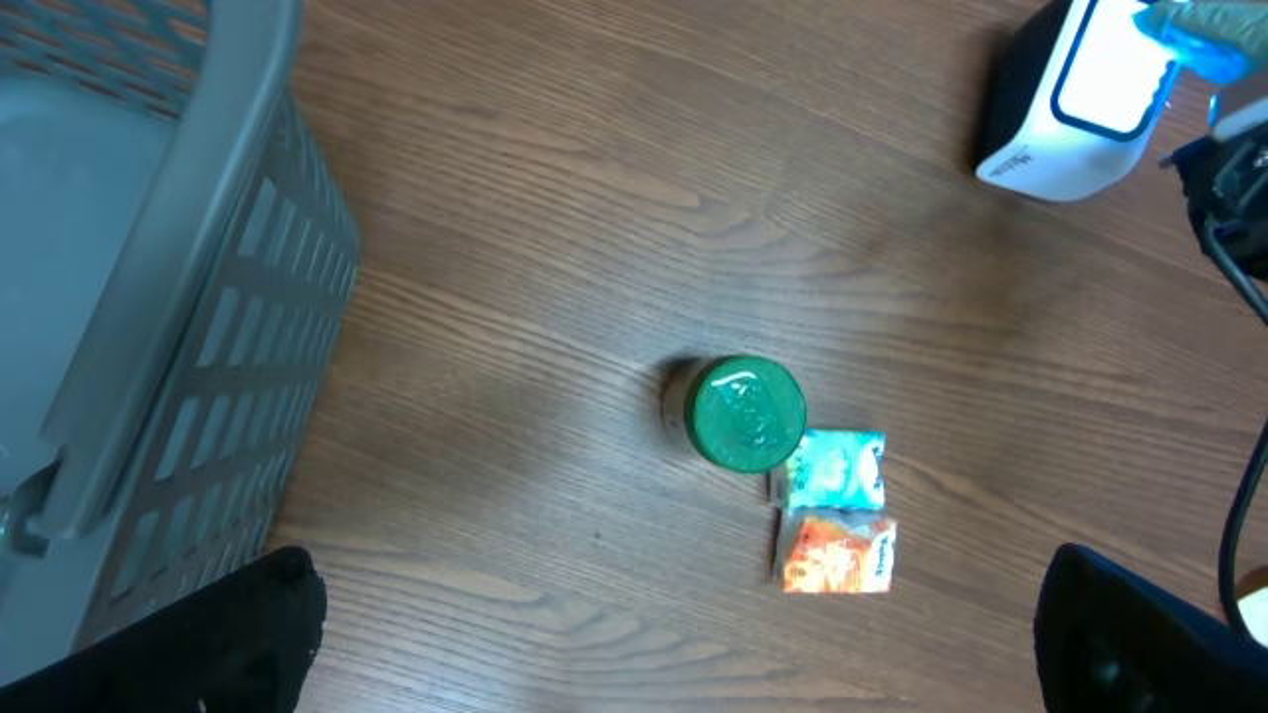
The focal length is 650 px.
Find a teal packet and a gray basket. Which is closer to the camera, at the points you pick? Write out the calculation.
Teal packet: pixel (825, 476), depth ≈ 41.6 cm
Gray basket: pixel (179, 234), depth ≈ 13.3 cm
Compare the depths: 13.3 < 41.6
Answer: gray basket
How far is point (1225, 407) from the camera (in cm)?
50.3
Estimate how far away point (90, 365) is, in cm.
12.9
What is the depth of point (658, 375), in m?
0.432
